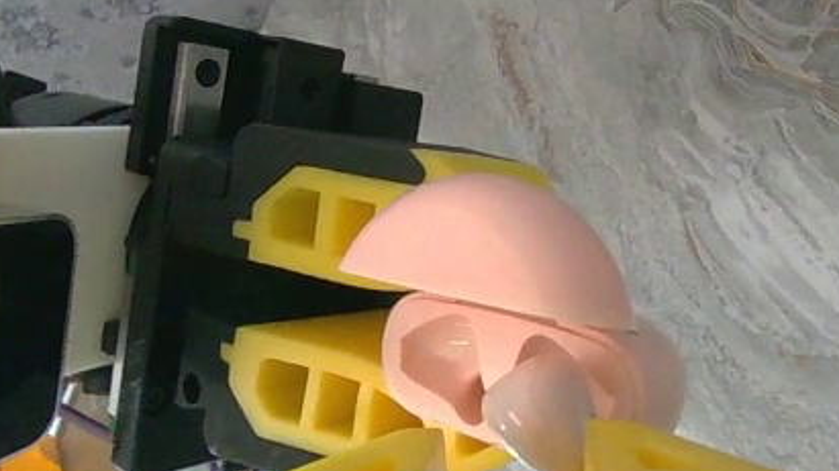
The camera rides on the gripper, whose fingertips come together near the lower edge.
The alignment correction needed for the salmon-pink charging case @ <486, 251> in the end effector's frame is 0.4 cm left and 1.7 cm up.
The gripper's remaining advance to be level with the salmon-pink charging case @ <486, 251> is 1.8 cm.
